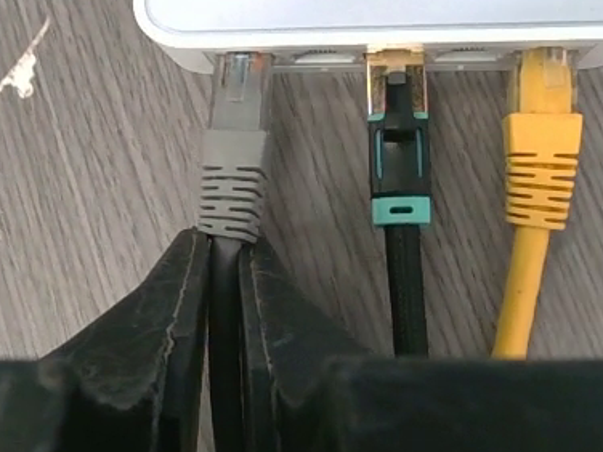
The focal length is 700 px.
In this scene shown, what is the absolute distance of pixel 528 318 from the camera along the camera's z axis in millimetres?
140

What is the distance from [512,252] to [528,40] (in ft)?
0.135

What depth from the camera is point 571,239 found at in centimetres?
14.9

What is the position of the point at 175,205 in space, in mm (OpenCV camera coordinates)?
(-29, -5, 156)

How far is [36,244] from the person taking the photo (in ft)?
0.521

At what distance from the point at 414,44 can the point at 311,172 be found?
37mm

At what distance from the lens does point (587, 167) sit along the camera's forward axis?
14.9 cm

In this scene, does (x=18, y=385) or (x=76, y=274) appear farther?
(x=76, y=274)

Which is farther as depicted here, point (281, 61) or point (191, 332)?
point (281, 61)

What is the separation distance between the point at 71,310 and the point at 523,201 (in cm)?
10.0

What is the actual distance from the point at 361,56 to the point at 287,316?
0.066 meters

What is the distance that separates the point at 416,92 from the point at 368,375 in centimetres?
10.8

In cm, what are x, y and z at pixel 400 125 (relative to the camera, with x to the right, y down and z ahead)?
(1.9, -2.0, 13.7)

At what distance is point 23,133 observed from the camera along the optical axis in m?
0.160

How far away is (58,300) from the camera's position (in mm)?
158

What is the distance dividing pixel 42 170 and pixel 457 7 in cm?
9.9

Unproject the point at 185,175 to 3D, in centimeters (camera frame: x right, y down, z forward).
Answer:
(-2.7, -1.2, 15.6)

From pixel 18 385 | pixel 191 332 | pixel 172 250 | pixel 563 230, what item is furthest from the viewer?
pixel 563 230

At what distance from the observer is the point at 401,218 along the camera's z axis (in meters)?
0.137

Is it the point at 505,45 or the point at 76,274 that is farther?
the point at 76,274

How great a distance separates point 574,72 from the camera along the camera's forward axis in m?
0.137

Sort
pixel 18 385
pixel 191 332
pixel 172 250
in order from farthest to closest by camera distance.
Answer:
pixel 172 250 > pixel 191 332 > pixel 18 385

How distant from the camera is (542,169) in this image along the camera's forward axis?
5.35 inches
